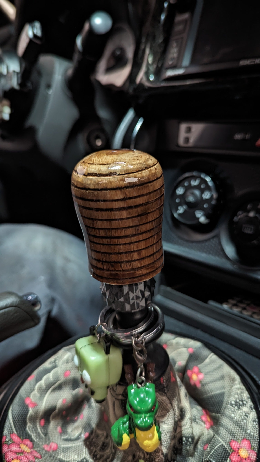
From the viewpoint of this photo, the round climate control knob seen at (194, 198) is 0.341 m away.
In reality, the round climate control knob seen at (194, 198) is 0.050 m wide.
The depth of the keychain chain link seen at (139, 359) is 0.206 m.
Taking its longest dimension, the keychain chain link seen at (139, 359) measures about 0.029 m.
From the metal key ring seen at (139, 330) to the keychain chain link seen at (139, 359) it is 0.016 m.
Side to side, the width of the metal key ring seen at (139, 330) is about 0.036 m.
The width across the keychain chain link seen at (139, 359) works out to 0.006 m.
